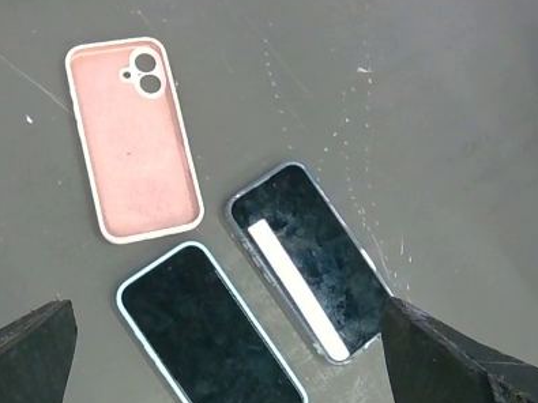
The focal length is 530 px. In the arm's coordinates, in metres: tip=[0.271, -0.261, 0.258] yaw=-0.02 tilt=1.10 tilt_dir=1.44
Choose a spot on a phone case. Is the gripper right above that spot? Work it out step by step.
Phone case: pixel (190, 244)
Spot straight below the gripper: (157, 345)
Offset right in the picture ≈ 0.021 m
Offset up in the picture ≈ 0.071 m
Picture right, in the arm's axes = (cos(yaw), sin(yaw)) = (cos(-0.02), sin(-0.02)) = (1.000, -0.020)
Picture up, in the arm's axes = (-sin(yaw), cos(yaw)) = (0.020, 1.000)
Move = offset right × picture right + offset up × picture up = 0.021 × (1.000, -0.020) + 0.071 × (0.020, 1.000) = (0.022, 0.071) m
Goal = tip + move = (0.271, -0.261) + (0.022, 0.071) = (0.293, -0.190) m
Distance to move = √(0.022² + 0.071²) = 0.074 m
Lined up (within 0.02 m)? 0.074 ≥ 0.02, so no
